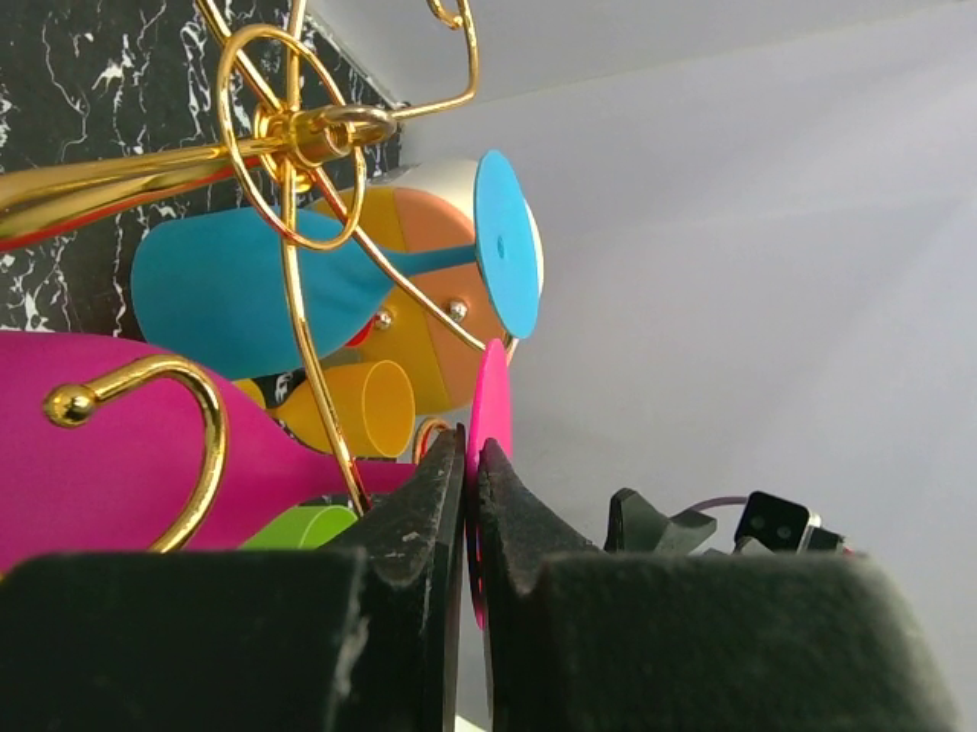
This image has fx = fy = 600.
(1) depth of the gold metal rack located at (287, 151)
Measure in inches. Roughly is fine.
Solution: 6
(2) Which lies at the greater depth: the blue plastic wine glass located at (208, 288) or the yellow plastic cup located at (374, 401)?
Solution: yellow plastic cup
